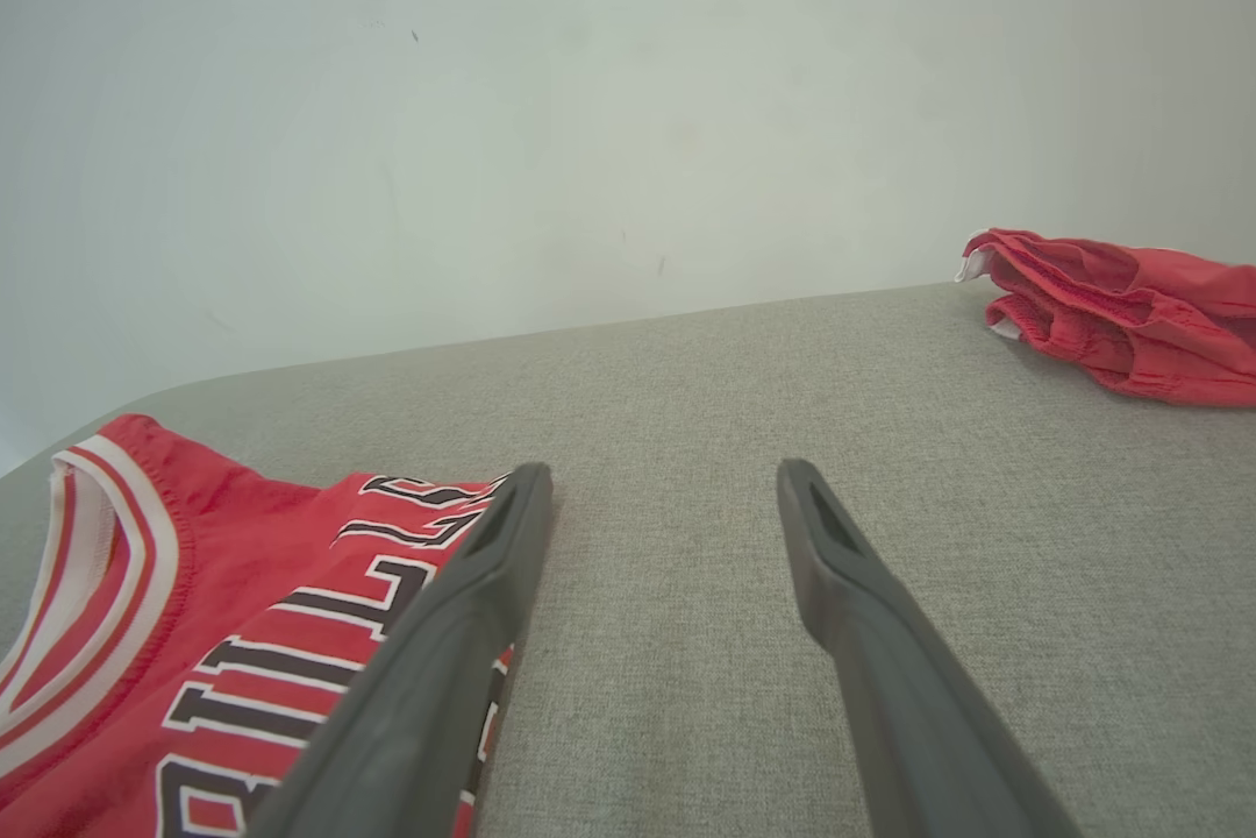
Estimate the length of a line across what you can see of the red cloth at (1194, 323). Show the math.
Physical size ≈ 6.3 cm
Edge pixels: (1178, 404), (1207, 259)
Size in the image = √((1207 - 1178)² + (404 - 259)²) = 148 px
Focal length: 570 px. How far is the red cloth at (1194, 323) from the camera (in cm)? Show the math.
Depth = focal length × physical size / size in the image = 570 × 6.3 / 148 = 24.3 cm
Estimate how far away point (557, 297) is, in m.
0.640
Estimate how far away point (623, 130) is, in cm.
54.6
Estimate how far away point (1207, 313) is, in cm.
24.2
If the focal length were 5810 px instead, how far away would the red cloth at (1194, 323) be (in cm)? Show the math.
Depth = focal length × physical size / size in the image = 5810 × 6.3 / 148 = 247.3 cm
